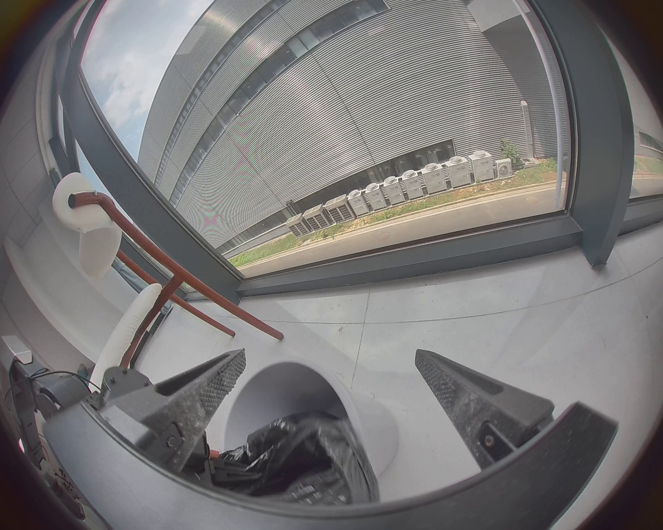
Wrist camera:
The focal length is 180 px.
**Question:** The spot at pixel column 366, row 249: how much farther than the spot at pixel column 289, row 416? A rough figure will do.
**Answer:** 307 millimetres

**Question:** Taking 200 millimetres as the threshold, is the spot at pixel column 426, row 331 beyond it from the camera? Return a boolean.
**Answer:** true

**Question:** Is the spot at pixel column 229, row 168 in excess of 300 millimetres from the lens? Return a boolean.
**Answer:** true

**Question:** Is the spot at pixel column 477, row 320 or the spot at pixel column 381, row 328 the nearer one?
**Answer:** the spot at pixel column 477, row 320

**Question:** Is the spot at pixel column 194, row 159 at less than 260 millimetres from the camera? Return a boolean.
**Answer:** false

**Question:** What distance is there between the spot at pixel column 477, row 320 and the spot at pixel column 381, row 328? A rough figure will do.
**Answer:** 232 millimetres

